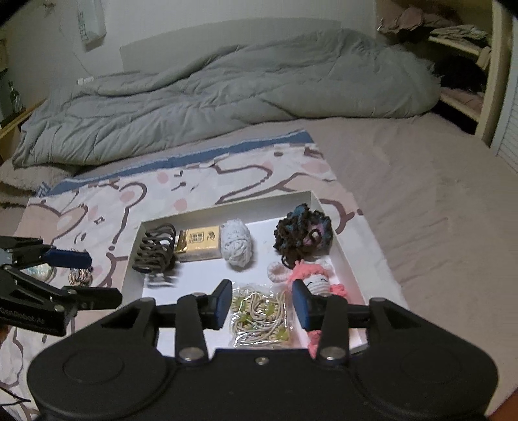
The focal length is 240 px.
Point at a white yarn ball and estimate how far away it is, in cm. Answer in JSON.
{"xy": [236, 239], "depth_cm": 35.7}
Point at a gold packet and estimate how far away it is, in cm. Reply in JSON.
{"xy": [197, 243], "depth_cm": 37.8}
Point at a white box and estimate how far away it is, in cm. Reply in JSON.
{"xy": [261, 214], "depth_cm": 43.0}
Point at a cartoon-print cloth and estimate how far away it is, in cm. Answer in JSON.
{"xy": [97, 218], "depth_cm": 48.8}
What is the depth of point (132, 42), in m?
0.828
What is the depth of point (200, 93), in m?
0.800
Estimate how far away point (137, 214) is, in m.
0.487
